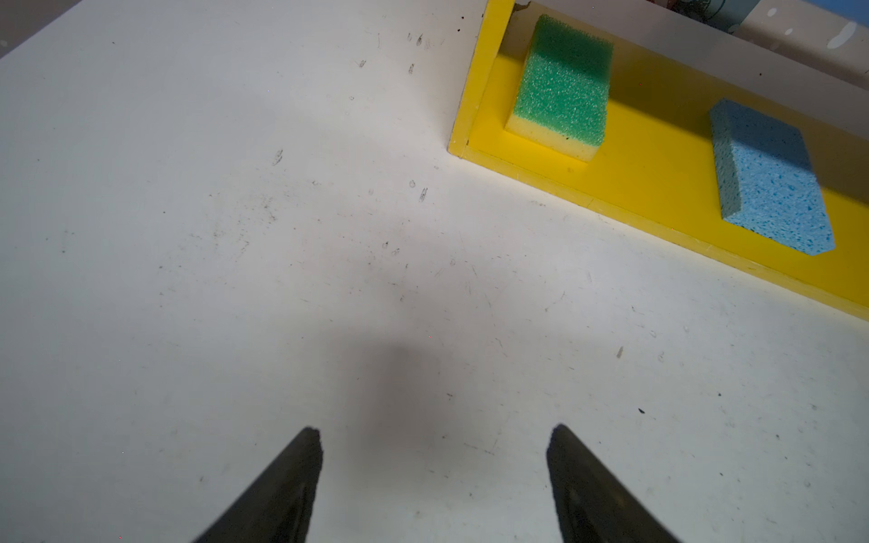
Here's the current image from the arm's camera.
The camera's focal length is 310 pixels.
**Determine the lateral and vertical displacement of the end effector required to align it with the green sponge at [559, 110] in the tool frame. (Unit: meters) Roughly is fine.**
right by 0.09 meters, up by 0.08 meters

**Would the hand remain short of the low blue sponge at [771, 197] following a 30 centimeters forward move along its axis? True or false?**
false

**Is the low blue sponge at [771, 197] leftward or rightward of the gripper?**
right

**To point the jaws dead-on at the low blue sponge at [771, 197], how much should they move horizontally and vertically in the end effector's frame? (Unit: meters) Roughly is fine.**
right by 0.25 meters, up by 0.03 meters

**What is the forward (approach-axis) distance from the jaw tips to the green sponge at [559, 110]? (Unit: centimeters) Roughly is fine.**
18 centimeters

